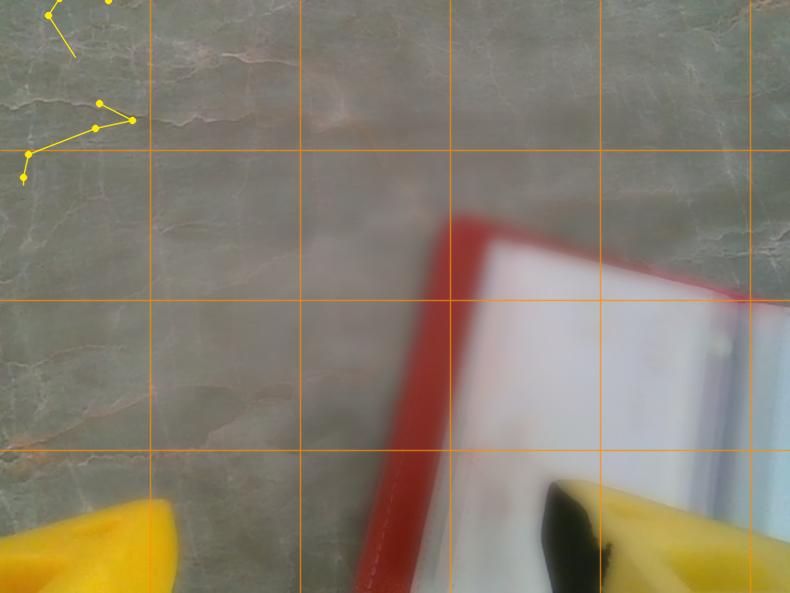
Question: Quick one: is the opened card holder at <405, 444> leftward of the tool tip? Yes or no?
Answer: no

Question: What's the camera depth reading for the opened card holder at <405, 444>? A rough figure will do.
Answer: It's 147 mm away.

